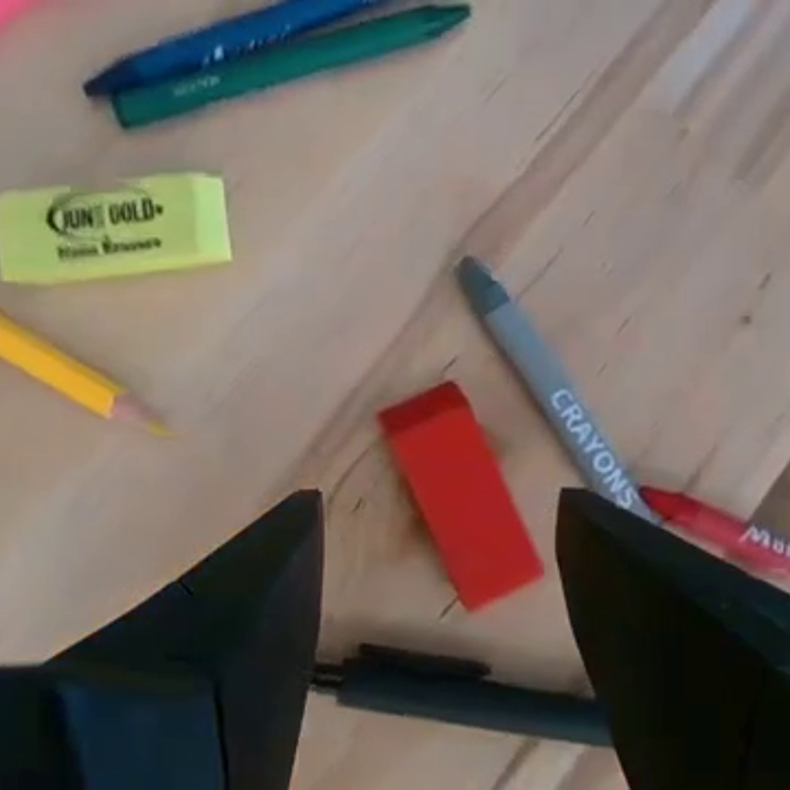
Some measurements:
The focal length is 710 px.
What's the minimum gripper opening that fits around the red eraser? Measure in millimetres. 19
What's your best estimate of how long the red eraser is? Measure in millimetres. 49
What's the as-the-crow-flies distance from the red stick at (x=747, y=540) to the red eraser at (x=444, y=457)? Measure in millimetres. 79
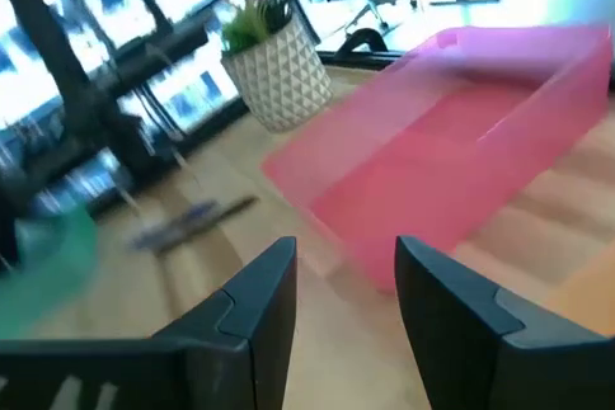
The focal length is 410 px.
What's the minimum gripper opening that fits around the pink bin? Measure in millimetres. 262
